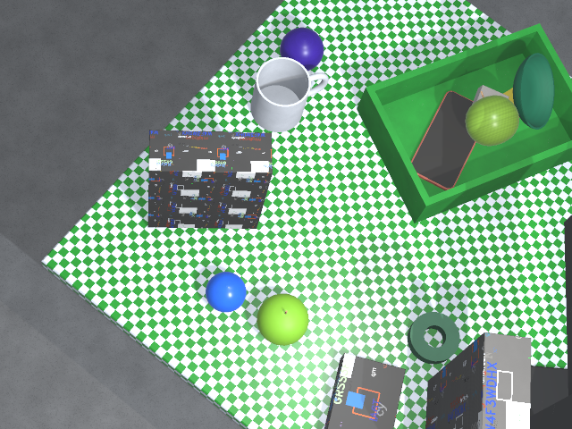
> Find the distance between the bowl at (x=534, y=91) and the camera.
5.6 ft.
> Where along the depth axis is the ball at (x=225, y=291), counting from the camera?
Somewhere near 5.1 ft.
> Next: pixel (x=224, y=54) or pixel (x=366, y=286), which is closer to the camera?
Pixel (x=366, y=286) is nearer the lens.
> I want to know how far the mug at (x=282, y=89) is from the camera.
I'd say 5.7 ft.
> Depth to pixel (x=122, y=60), please.
Around 8.0 ft.
> How far does the camera sit from pixel (x=285, y=63)?
I'd estimate 5.5 ft.
> Answer this for the image: pixel (x=348, y=8) closer to the camera than pixel (x=252, y=17)? Reply YES or NO.
YES
